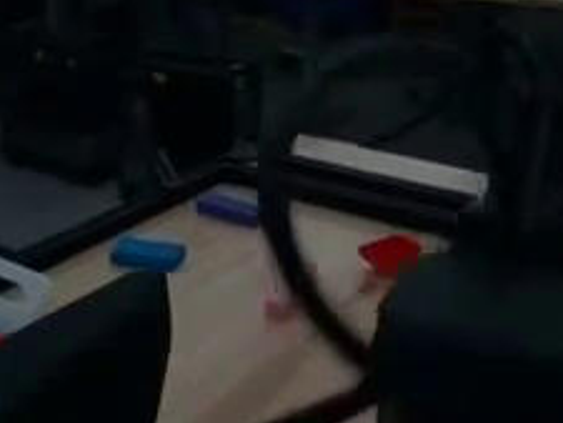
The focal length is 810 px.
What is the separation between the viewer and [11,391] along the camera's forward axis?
7.3cm

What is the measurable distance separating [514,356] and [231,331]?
18.34 inches

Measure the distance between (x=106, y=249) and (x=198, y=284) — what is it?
0.117m

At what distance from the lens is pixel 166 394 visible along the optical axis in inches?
22.88

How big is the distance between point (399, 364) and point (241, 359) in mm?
415

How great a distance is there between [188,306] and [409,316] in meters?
0.492

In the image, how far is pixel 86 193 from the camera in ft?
10.161

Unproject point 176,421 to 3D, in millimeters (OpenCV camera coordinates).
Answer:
(-68, 139, 555)

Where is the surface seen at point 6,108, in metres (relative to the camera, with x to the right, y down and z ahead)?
(-1.110, -0.423, 3.409)

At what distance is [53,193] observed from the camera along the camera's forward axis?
3104mm

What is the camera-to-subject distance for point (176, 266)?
29.58 inches

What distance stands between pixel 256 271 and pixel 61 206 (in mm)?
2385

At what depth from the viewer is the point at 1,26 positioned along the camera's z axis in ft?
11.754

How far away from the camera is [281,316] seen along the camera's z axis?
26.34 inches

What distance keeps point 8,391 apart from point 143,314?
26 millimetres

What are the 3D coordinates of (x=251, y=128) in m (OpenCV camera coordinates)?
(-0.095, -0.285, 2.795)

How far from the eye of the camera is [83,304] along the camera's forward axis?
3.70 inches

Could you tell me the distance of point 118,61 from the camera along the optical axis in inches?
118.86
